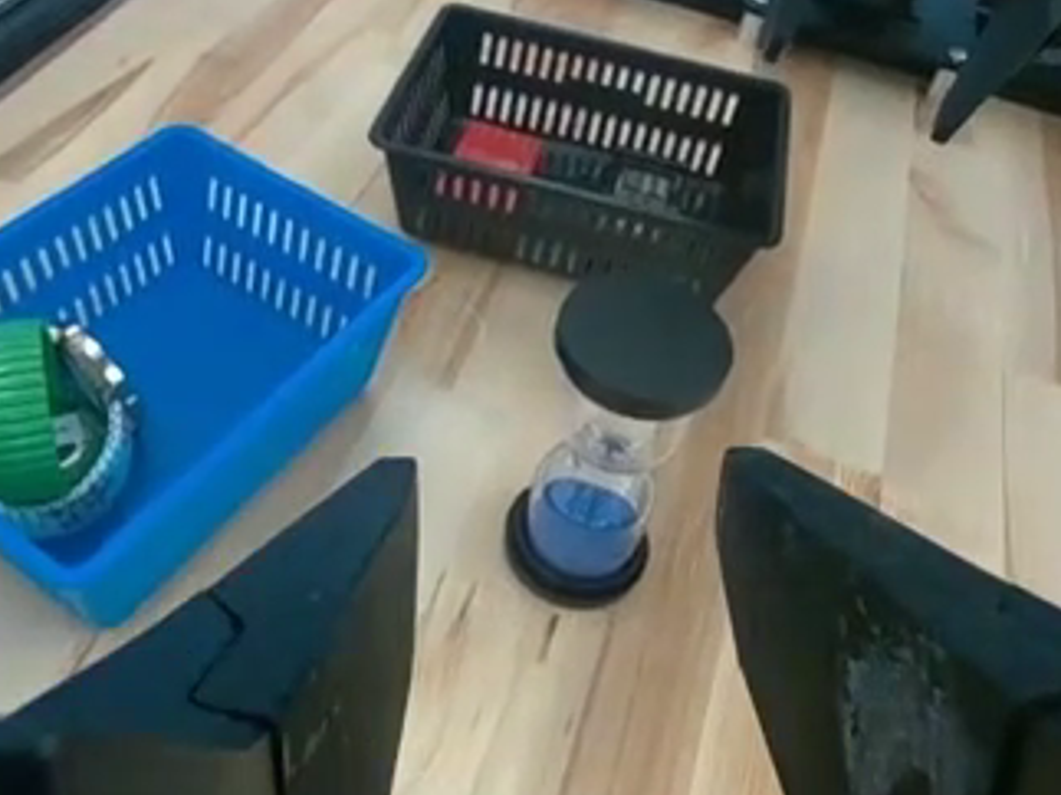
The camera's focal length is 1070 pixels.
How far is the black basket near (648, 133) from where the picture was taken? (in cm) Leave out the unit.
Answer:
47.5
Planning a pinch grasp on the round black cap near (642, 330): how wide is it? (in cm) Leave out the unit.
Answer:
4.6
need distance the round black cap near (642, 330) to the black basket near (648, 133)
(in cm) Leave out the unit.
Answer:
22.0
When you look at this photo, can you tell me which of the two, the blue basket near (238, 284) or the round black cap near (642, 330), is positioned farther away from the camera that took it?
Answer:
blue basket
